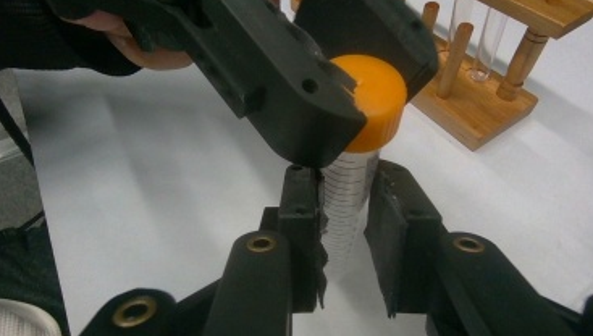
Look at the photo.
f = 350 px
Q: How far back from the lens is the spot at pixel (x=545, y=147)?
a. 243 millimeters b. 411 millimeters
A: a.
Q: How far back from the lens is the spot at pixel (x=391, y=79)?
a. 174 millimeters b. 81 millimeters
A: b.
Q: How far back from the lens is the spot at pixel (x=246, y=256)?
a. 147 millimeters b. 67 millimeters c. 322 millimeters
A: b.
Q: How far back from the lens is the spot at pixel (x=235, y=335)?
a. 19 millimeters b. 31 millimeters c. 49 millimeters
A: c.
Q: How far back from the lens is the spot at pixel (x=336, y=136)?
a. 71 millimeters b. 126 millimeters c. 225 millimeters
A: a.
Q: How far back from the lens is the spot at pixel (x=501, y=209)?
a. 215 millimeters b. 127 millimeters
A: a.
